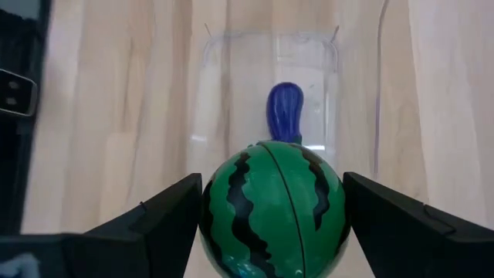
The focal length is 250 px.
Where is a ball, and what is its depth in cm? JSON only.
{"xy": [275, 225], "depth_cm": 7.7}
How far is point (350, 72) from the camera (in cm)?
22.1
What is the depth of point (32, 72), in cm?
25.6
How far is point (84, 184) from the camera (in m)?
0.239
